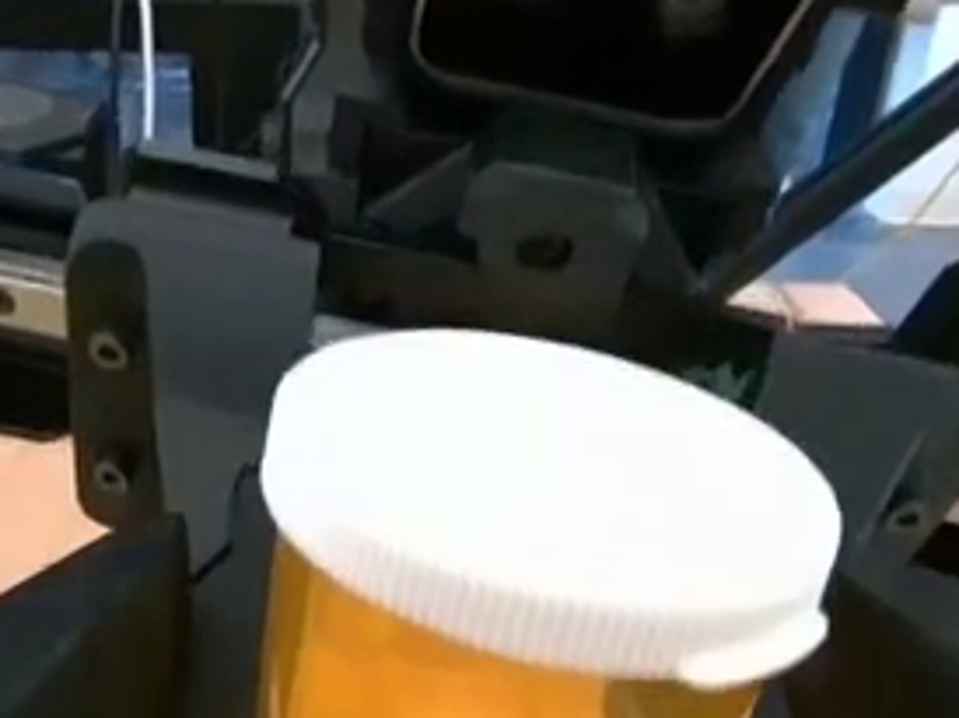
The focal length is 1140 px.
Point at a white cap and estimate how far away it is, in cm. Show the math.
Position in the image: (537, 495)
Endpoints: (264, 455), (833, 554)
Size in pixels = sqrt((833 - 264)**2 + (554 - 455)**2) = 578 px
Actual size ~ 4.3 cm
Depth = focal length * actual size / size in pixels = 1140 * 4.3 / 578 = 8.5 cm
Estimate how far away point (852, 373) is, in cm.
13.2
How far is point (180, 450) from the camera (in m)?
0.123
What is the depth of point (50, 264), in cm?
15.2
